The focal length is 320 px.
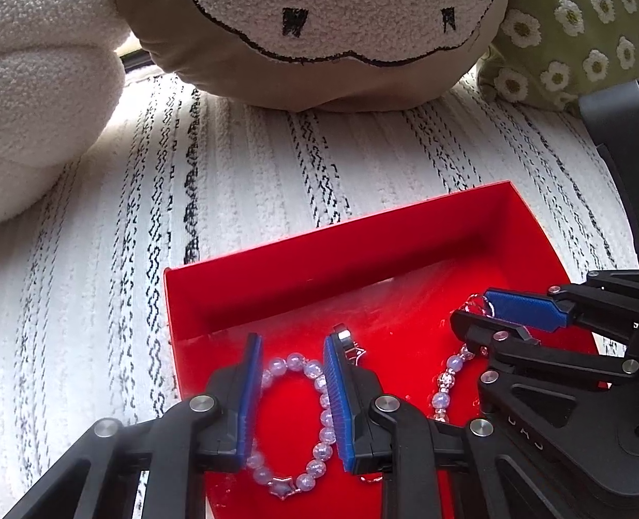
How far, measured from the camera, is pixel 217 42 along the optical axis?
0.179 m

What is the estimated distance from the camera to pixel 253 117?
260mm

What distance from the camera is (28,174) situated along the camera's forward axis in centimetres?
17.8

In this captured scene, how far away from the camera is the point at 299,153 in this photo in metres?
0.240

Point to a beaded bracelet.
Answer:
(319,416)

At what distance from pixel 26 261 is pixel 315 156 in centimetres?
26.9

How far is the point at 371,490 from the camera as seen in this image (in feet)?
0.442

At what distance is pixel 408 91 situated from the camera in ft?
0.797

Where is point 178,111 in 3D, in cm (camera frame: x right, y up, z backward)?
(-13.7, 14.9, -26.9)

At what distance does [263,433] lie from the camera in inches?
5.81

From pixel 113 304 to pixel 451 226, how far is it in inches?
8.79

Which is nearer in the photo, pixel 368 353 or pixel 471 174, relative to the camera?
pixel 368 353

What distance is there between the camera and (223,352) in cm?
16.7

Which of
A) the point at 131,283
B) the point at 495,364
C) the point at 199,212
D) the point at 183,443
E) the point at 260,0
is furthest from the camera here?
the point at 199,212

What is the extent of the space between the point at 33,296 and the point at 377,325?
10.31 inches

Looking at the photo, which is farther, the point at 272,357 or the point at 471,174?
the point at 471,174

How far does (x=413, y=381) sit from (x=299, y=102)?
0.221 m

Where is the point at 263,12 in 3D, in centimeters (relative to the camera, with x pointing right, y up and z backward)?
(-3.1, 16.0, -15.7)
